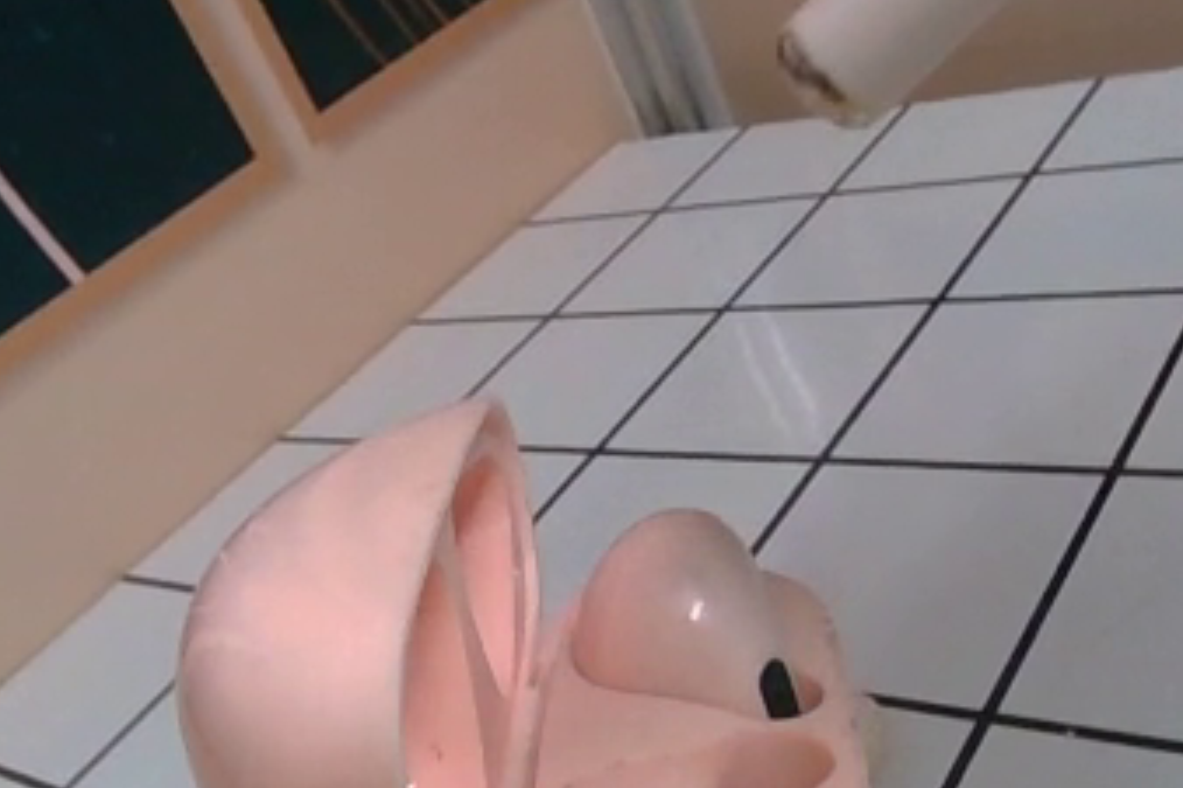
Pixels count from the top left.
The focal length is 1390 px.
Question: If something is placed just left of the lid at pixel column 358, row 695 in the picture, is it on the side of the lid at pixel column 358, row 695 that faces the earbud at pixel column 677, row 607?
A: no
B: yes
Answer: A: no

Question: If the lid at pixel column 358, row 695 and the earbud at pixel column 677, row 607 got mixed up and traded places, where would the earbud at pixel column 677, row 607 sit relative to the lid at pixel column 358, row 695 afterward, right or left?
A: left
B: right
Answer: A: left

